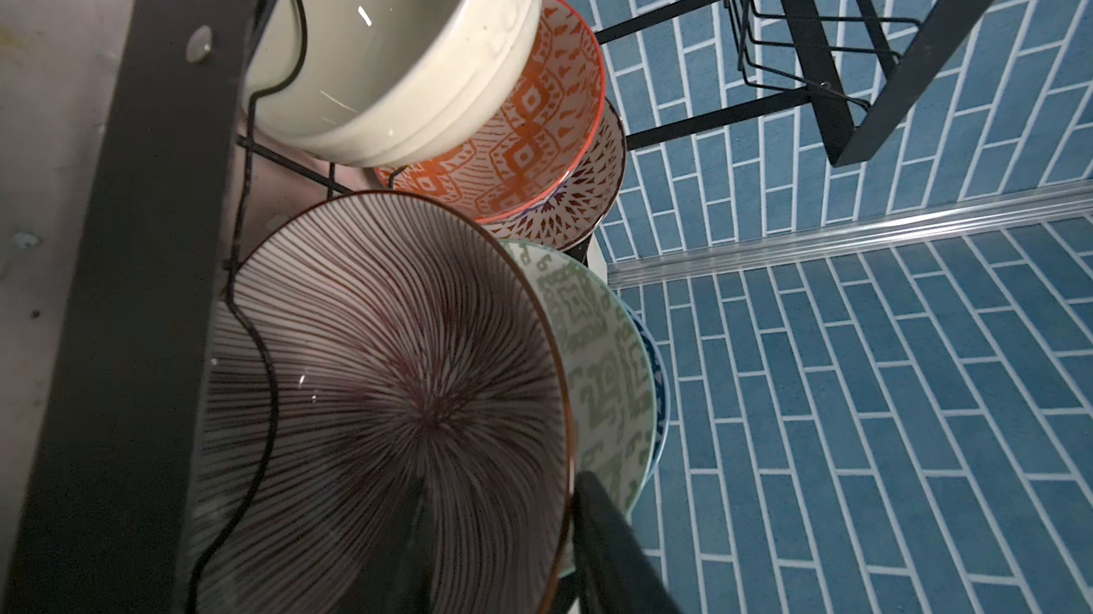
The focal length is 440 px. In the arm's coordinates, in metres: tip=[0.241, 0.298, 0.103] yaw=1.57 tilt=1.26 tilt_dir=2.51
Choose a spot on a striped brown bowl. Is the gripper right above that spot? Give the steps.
Striped brown bowl: at (389, 412)
Spot straight below the gripper: (274, 487)
Offset right in the image ≈ 0.022 m
Offset up in the image ≈ 0.019 m
Image right, in the arm's axes = (cos(yaw), sin(yaw)) = (cos(1.57), sin(1.57)) = (0.001, 1.000)
Image up, in the arm's axes = (-sin(yaw), cos(yaw)) = (-1.000, 0.001)
Move = offset right × image right + offset up × image up = 0.022 × (0.001, 1.000) + 0.019 × (-1.000, 0.001) = (-0.019, 0.022) m
Goal = tip + move = (0.241, 0.298) + (-0.019, 0.022) = (0.222, 0.320) m
Length of the move = √((-0.019)² + 0.022²) = 0.029 m
Lined up (within 0.02 m)? 0.029 ≥ 0.02, so no
